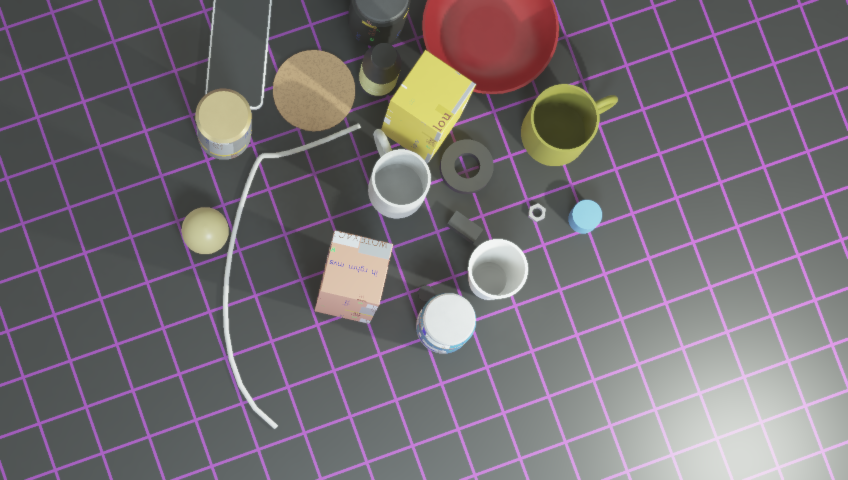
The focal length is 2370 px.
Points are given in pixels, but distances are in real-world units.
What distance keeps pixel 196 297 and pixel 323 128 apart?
0.26 m

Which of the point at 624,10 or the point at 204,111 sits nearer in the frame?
the point at 204,111

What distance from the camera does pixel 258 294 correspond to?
2887 millimetres

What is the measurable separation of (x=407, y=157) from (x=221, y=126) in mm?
233

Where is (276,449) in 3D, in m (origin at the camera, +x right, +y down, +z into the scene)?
(-0.178, 0.253, 2.863)

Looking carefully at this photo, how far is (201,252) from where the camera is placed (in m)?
2.85

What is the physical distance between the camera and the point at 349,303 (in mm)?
2729

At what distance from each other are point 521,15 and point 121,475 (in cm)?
75.1

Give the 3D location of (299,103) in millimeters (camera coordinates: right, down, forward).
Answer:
(-154, -168, 2918)

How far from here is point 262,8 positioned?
292.7 centimetres

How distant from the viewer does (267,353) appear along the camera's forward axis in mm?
2878

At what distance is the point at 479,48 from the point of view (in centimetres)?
294.5

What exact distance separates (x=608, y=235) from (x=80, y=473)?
707 mm

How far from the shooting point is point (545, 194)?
115.37 inches

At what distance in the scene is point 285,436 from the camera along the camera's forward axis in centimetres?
286.6
